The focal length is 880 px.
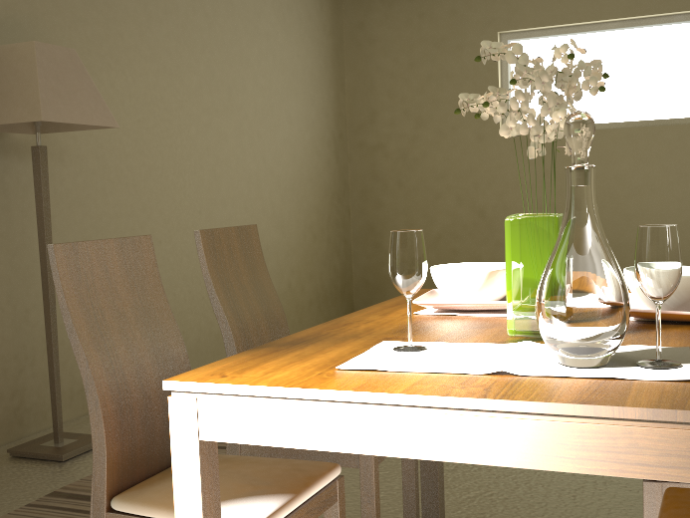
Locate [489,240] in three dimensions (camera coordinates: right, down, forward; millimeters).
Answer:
(1215, -155, 7435)

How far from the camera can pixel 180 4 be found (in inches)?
215

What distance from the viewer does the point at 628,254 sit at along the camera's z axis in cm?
700

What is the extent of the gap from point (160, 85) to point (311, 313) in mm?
2526

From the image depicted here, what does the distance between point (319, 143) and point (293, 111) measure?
0.51 m

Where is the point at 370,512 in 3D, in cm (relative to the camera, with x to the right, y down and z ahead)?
(7, 66, 228)

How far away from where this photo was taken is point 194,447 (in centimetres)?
151

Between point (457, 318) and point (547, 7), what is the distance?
18.3 ft

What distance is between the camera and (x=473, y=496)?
316cm

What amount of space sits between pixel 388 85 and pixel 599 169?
1937 mm

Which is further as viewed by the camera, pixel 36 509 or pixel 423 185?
pixel 423 185

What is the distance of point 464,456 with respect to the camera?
133 centimetres

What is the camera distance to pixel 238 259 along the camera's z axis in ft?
8.49

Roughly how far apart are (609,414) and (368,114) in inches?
264

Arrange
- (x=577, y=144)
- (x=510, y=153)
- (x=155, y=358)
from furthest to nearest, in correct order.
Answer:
(x=510, y=153) > (x=155, y=358) > (x=577, y=144)

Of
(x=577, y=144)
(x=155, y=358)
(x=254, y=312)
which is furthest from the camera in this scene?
(x=254, y=312)

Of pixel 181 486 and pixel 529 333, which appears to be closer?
pixel 181 486

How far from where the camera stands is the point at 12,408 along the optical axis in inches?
163

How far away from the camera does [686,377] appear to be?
1.37 m

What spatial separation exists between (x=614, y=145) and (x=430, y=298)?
5.13m

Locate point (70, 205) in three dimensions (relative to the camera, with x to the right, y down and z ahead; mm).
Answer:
(-1404, -272, 4513)

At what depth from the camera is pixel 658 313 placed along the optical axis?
1458 millimetres

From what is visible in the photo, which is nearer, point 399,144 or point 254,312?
point 254,312
